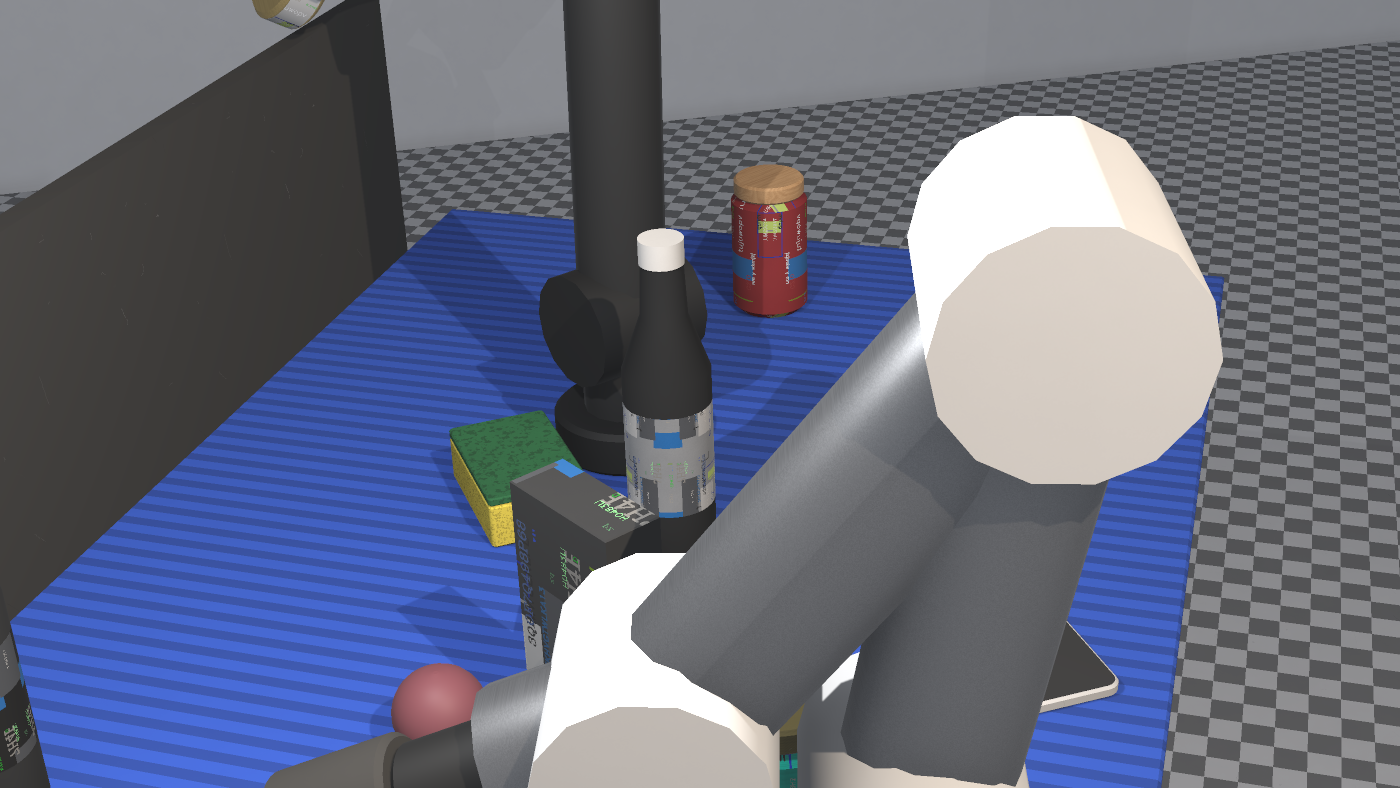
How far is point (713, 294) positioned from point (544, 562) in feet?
2.184

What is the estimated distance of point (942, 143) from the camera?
4.638 meters

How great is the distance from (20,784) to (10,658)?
0.078m

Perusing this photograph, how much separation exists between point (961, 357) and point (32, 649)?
2.582 ft

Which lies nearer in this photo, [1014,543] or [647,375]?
[1014,543]

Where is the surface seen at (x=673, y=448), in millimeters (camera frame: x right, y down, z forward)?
(-17, 36, 1228)

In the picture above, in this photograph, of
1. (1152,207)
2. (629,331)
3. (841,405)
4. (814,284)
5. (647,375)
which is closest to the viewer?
(1152,207)

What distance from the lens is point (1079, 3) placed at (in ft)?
16.310

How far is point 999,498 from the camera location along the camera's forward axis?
698 mm

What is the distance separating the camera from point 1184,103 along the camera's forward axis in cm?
484.3

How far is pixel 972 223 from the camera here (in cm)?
66.3

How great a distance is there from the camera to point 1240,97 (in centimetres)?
487.0

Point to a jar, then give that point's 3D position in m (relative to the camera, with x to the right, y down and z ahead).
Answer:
(769,240), at (0.059, -0.130, 1.575)

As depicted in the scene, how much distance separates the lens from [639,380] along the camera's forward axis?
3.976 ft

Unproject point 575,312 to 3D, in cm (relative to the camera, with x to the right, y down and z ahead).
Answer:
(-8.9, -5.9, 134.0)

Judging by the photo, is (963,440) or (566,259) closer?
(963,440)

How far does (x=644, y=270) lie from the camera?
1191mm

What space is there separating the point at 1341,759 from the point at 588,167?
5.483 feet
